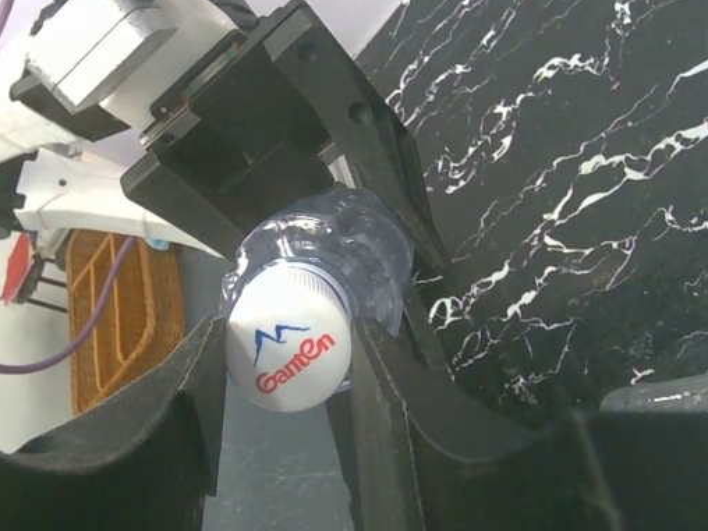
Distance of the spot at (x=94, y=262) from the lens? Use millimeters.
Roughly 1045 millimeters.
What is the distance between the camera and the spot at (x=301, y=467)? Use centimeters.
Roughly 61.6 centimeters.
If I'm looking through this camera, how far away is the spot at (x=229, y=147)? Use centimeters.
Roughly 26.4 centimeters.
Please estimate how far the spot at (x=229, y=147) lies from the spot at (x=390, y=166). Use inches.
Roughly 2.9 inches.
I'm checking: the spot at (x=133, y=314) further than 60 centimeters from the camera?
Yes.
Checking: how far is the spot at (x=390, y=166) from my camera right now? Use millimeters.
Roughly 249 millimeters.
